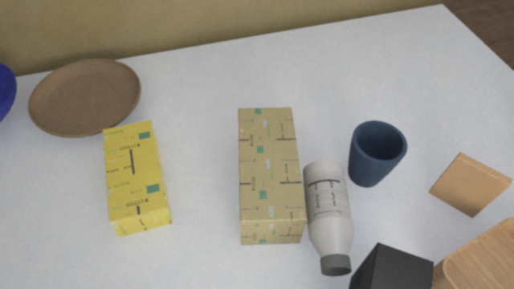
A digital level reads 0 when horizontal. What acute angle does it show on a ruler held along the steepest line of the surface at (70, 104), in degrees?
0 deg
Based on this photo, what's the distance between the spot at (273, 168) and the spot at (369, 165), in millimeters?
106 millimeters
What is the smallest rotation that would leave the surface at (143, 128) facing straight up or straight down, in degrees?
0 deg
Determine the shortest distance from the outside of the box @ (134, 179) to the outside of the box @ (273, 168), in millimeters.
77 millimeters
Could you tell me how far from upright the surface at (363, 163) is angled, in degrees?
6 deg
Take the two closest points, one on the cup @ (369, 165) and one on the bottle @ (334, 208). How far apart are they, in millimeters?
10 millimeters
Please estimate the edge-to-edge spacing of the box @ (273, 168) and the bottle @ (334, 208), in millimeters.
7 millimeters
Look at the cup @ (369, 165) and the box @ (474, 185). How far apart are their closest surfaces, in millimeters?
48 millimeters
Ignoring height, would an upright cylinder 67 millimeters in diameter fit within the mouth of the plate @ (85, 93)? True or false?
true
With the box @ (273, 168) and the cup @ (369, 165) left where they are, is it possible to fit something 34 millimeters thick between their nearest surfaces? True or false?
true
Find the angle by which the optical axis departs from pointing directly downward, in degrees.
37 deg
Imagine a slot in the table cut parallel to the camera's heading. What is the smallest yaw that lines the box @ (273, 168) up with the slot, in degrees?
4 deg
